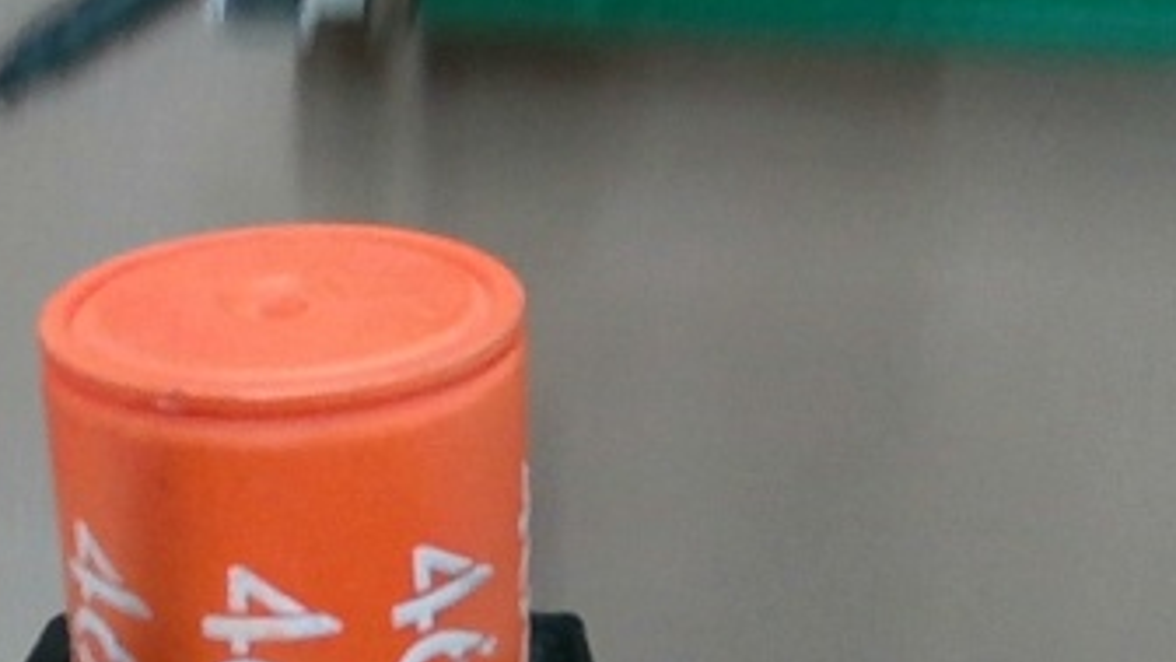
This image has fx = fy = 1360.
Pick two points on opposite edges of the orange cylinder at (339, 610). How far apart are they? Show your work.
Actual span ≈ 4.2 cm
Opposite edges: (68, 615), (523, 608)
Apparent span = √((523 − 68)² + (615 − 608)²) = 455 px
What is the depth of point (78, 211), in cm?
24.5
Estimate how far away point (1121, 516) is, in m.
0.258
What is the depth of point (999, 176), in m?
0.251
